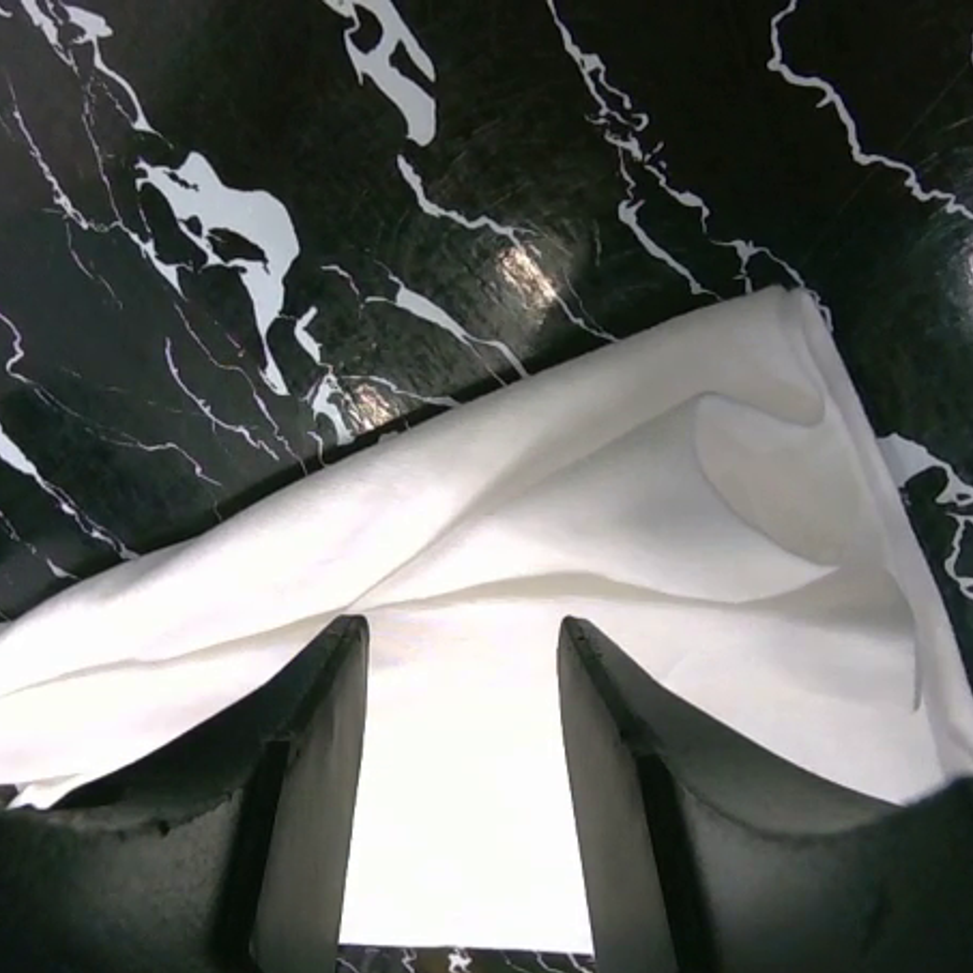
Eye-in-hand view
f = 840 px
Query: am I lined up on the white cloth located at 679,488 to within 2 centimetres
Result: no
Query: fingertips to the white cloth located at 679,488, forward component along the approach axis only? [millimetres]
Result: 26 millimetres
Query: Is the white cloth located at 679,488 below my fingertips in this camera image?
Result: no
